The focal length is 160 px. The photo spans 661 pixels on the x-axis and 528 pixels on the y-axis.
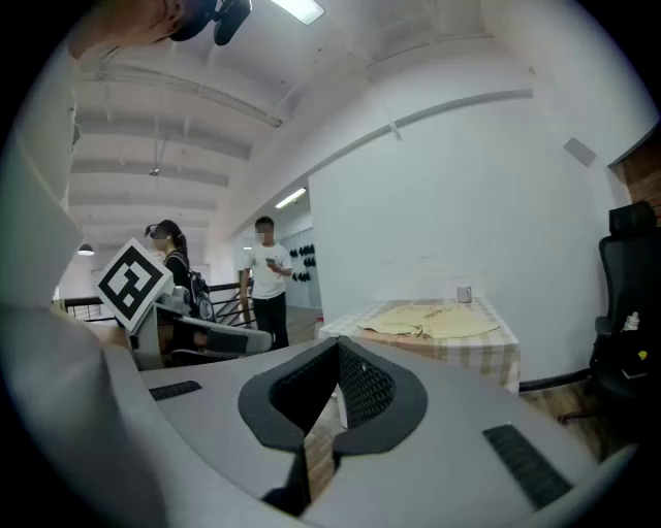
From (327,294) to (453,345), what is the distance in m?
1.197

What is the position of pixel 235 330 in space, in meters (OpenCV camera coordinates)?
(-0.103, 0.070, 0.137)

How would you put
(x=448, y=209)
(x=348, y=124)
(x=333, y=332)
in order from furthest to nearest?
(x=348, y=124) > (x=448, y=209) > (x=333, y=332)

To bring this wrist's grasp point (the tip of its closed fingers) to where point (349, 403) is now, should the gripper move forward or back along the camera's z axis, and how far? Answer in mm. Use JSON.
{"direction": "back", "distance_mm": 24}

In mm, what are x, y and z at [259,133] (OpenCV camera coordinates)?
(-1426, -2413, 2244)

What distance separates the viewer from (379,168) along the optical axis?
44.12 inches

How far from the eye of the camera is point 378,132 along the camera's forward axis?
1066mm

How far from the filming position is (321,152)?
1.415 meters

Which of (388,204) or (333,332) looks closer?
(333,332)

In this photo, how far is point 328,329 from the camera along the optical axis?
729mm

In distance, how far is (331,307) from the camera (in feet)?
4.855

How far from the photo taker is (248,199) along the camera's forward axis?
255.6 cm

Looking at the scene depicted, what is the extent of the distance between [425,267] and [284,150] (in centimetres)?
225.8

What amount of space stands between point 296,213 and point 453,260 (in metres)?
3.848

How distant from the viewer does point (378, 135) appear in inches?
43.05

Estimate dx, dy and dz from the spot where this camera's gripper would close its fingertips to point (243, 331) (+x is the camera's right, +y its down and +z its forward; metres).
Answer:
(-0.091, 0.020, 0.035)

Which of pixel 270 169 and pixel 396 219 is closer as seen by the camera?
pixel 396 219

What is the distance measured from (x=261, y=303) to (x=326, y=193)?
1358mm

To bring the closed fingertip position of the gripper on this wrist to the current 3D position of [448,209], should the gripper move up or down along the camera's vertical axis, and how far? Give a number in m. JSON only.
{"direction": "up", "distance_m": 0.393}

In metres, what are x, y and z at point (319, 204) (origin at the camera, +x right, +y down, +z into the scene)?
(-0.169, -0.590, 1.527)

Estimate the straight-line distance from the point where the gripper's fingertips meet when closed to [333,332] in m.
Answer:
0.644

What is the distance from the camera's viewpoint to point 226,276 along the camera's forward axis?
12.551 feet

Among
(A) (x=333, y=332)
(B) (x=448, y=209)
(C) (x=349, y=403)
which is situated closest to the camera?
(C) (x=349, y=403)

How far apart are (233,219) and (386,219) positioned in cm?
337.9

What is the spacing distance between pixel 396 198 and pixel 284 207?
3819 millimetres

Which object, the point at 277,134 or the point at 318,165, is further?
the point at 277,134

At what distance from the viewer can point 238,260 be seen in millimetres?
3777
